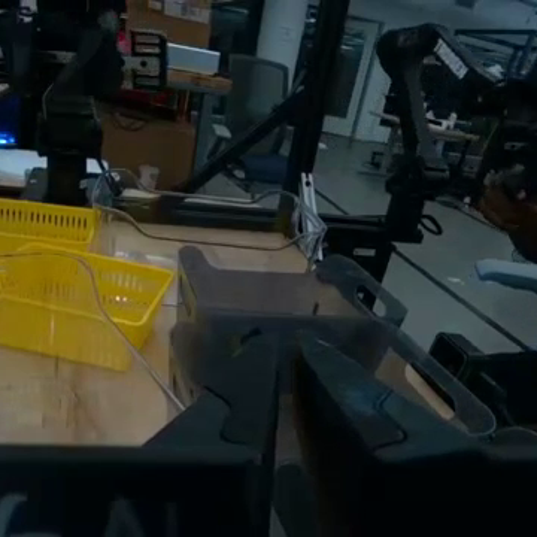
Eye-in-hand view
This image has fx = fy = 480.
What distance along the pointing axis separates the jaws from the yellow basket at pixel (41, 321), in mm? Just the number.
277
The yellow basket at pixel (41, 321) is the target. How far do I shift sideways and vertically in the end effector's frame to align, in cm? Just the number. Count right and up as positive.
(-19, -12)
